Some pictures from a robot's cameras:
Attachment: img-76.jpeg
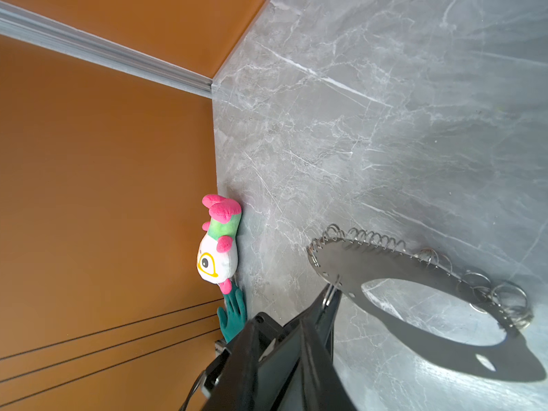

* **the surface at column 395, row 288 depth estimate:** 0.27 m
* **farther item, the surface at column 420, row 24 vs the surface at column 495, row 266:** the surface at column 420, row 24
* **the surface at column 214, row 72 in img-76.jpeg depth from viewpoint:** 0.72 m
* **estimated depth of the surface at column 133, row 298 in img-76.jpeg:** 0.56 m
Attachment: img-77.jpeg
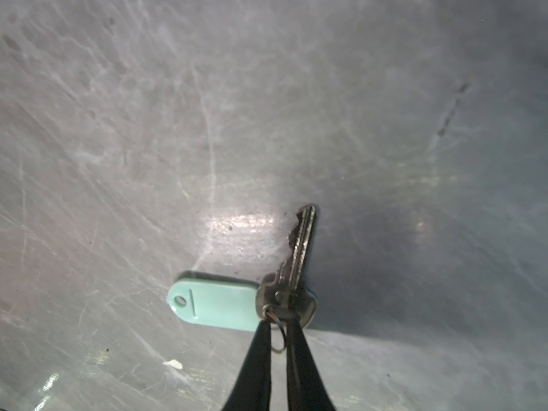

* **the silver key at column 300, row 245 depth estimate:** 0.09 m
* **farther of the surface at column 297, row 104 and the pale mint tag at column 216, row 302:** the pale mint tag at column 216, row 302
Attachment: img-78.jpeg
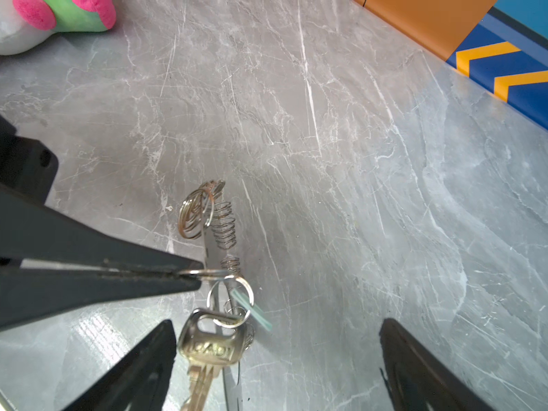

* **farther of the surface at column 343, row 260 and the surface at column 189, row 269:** the surface at column 343, row 260
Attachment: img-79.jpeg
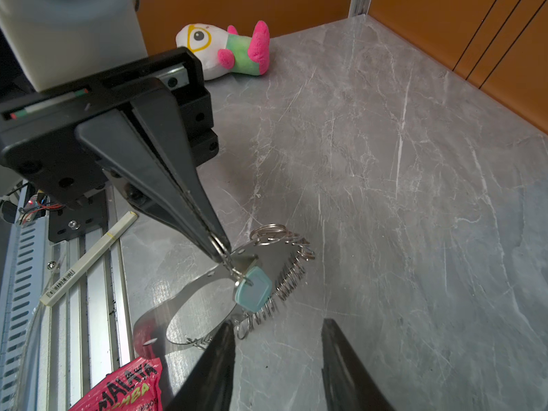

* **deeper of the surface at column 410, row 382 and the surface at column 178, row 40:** the surface at column 178, row 40
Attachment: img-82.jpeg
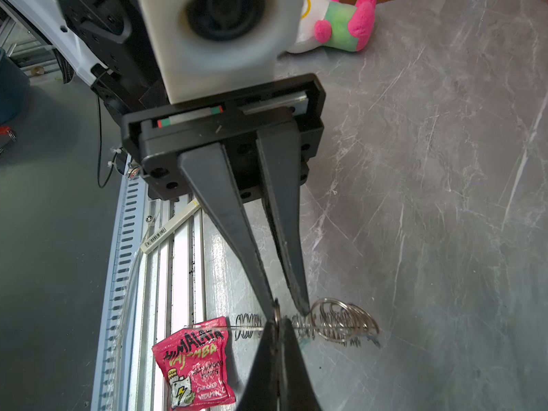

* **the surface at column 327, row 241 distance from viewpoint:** 0.30 m
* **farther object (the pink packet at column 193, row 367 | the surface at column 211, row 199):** the pink packet at column 193, row 367
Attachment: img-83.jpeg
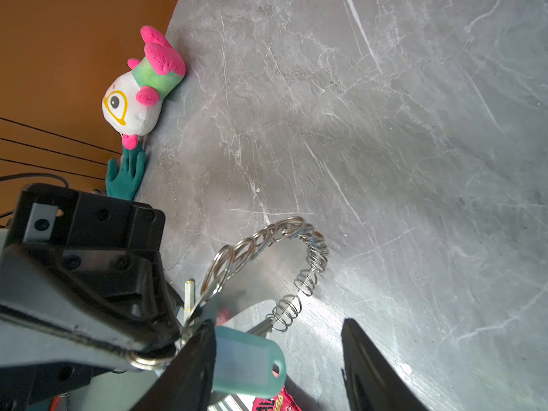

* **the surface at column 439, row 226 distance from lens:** 0.22 m
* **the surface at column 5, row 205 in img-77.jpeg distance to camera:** 0.12 m
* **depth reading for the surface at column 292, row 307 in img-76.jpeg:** 0.41 m
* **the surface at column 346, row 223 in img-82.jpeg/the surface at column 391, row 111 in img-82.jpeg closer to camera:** the surface at column 346, row 223 in img-82.jpeg
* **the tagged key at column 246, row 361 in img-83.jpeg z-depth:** 0.10 m
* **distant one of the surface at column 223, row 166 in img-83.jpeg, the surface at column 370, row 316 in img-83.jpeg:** the surface at column 223, row 166 in img-83.jpeg
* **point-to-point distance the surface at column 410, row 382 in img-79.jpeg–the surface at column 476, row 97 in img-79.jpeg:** 0.51 m
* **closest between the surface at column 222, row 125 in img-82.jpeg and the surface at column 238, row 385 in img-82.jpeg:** the surface at column 222, row 125 in img-82.jpeg
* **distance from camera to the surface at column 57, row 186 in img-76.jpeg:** 0.50 m
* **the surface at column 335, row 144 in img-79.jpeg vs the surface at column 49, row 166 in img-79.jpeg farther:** the surface at column 335, row 144 in img-79.jpeg
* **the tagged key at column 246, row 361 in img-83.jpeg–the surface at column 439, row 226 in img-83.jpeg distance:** 0.21 m
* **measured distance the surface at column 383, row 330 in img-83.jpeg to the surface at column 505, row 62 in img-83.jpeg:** 0.26 m
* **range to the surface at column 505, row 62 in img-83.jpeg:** 0.21 m
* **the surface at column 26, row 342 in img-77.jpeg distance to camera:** 0.18 m
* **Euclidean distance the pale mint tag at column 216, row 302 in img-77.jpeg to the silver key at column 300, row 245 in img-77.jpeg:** 0.05 m
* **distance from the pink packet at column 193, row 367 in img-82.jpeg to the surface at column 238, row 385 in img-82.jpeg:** 0.05 m
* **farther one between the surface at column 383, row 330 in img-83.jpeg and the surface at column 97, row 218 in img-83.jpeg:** the surface at column 383, row 330 in img-83.jpeg
